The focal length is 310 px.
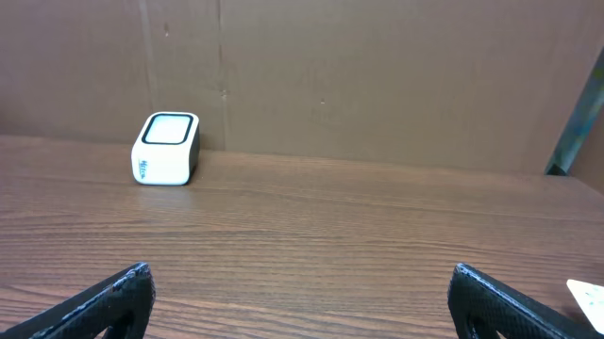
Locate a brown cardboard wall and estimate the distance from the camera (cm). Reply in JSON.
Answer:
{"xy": [378, 76], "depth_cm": 57.0}

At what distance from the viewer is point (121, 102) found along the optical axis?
620mm

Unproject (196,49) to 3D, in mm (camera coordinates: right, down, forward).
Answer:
(-191, -221, 567)

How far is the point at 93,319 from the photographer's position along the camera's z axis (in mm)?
69

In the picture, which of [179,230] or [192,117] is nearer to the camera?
[179,230]

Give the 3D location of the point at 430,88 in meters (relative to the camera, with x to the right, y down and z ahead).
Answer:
(0.247, -0.151, 0.573)

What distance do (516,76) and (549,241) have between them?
1.001 ft

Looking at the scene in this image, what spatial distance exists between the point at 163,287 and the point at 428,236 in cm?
33.5

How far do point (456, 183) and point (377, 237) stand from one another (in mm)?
257

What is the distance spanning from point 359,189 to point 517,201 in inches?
10.70

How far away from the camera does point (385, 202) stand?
492 mm

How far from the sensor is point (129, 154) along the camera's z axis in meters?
0.599

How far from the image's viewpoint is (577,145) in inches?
23.80

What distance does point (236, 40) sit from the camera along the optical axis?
557mm

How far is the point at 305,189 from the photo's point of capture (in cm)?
51.5

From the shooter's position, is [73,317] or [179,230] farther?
[179,230]

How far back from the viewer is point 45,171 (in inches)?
20.32

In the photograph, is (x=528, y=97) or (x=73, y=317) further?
(x=528, y=97)

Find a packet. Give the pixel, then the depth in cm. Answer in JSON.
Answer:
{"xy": [589, 292], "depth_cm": 29.8}
